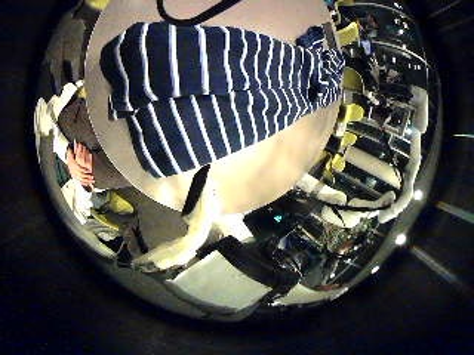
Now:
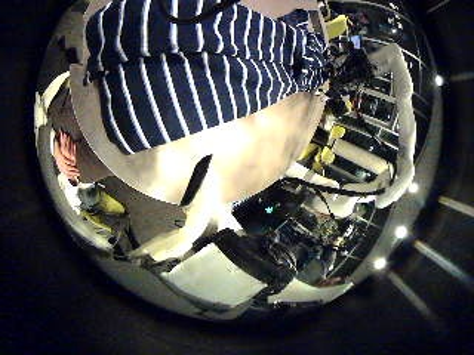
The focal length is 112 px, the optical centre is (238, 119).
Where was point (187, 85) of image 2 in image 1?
[215, 119]
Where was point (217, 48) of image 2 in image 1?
[244, 86]
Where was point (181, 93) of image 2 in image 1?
[210, 127]
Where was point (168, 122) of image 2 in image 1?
[198, 151]
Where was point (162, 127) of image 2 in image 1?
[193, 156]
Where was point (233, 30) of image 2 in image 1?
[257, 63]
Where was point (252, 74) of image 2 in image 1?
[272, 103]
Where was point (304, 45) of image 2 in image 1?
[320, 68]
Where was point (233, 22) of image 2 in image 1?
[257, 55]
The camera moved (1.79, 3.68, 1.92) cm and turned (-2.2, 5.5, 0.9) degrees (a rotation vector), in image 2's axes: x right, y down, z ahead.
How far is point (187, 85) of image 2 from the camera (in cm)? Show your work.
Match in image 1: (215, 119)
Lens distortion: small
Without the rotation = (215, 119) rotated by (2.2, -5.5, -0.9) degrees = (203, 115)
Shift in y = 115 − 85 = 30 px
Pixels from centre = 115 − 119 = -4 px
Depth = (focal length × move down − pixels from centre × move ahead) / shift = (112 × 3.68 − (-4) × 1.92) / 30 = (412.16 − (-7.68)) / 30 = 419.84 / 30 = 14.0 cm
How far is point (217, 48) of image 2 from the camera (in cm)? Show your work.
Match in image 1: (244, 86)
Lens distortion: too large to triangulate
Depth ≈ 11.8 cm
